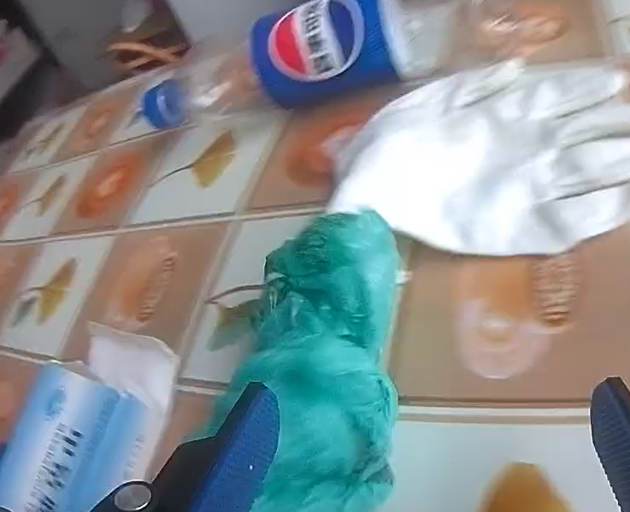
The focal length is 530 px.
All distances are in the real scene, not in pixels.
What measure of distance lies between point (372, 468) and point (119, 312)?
0.480 ft

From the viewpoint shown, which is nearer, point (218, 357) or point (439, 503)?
point (439, 503)

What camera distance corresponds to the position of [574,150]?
0.172m

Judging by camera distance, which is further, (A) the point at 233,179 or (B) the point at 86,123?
(B) the point at 86,123

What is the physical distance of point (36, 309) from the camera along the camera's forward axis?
0.885ft

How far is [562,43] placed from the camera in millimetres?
217

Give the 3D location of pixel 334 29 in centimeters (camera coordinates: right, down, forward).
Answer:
(0.5, -9.7, 21.3)

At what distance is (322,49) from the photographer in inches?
8.61

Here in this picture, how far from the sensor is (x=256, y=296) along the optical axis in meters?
0.198

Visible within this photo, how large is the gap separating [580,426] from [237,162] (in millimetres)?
201

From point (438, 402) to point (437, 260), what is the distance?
5.3cm

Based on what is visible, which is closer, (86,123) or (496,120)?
(496,120)

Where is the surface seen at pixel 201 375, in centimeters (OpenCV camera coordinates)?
(-4.2, 4.3, 18.6)

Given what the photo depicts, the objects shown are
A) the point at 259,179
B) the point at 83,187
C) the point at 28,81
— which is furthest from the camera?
the point at 28,81

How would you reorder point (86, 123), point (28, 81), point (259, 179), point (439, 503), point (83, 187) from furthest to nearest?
point (28, 81), point (86, 123), point (83, 187), point (259, 179), point (439, 503)

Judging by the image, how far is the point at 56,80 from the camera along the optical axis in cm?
203.5

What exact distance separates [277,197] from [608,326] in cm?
14.6

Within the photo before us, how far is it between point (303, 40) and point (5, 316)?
0.236m

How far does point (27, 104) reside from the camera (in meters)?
1.987

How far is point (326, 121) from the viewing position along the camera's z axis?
0.826ft

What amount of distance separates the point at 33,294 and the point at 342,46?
221 mm

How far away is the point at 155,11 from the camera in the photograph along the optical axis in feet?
3.696

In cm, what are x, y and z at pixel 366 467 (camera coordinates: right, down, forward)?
(1.2, 5.7, 13.5)
